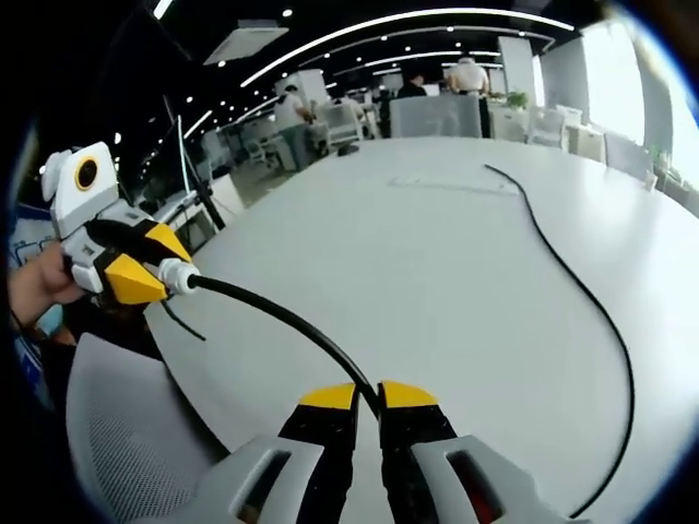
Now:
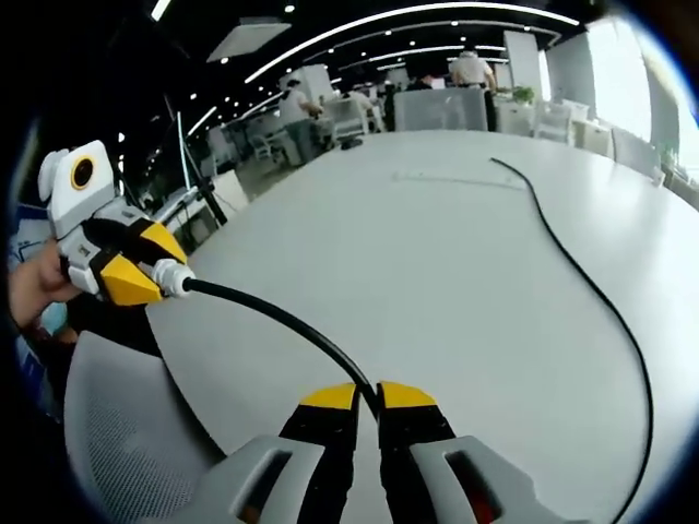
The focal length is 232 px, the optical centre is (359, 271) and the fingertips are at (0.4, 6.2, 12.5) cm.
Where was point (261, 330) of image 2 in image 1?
[267, 330]
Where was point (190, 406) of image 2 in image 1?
[193, 406]
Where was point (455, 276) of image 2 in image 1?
[452, 279]
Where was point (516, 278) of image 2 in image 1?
[509, 281]
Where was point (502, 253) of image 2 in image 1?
[497, 257]
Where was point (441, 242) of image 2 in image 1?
[438, 247]
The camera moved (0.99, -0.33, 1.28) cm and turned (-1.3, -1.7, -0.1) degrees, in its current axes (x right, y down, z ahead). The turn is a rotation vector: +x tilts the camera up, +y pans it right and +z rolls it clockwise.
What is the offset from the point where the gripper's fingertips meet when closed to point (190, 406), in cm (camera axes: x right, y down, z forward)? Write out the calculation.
Match in image 1: (193, 406)
Lens distortion: too large to triangulate
Depth by eye ≈ 19.3 cm
Right of the camera ≈ -21.2 cm
Down from the camera ≈ 17.0 cm
Offset = (right, down, depth) − fingertips = (-21.2, 17.0, 19.3) − (0.4, 6.2, 12.5) = (-21.6, 10.8, 6.8) cm
Between the fingers? no
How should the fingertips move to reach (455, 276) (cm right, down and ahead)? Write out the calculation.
Match in image 1: (452, 279)
Lens distortion: small
Without the rotation = (452, 279) rotated by (1.3, 1.7, 0.1) degrees = (460, 274)
Disparity in x = 460 − 455 = 5 px, too small to triangulate
Depth by eye ≈ 25.2 cm
Right of the camera ≈ 11.1 cm
Down from the camera ≈ 0.7 cm
Offset = (right, down, depth) − fingertips = (11.1, 0.7, 25.2) − (0.4, 6.2, 12.5) = (10.7, -5.5, 12.7) cm
Between the fingers? no
